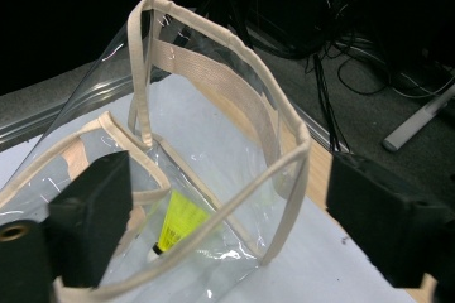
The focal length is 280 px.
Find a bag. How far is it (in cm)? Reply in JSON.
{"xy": [178, 100], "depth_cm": 42.1}
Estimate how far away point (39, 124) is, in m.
1.17
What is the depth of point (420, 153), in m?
1.19
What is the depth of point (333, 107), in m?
1.29
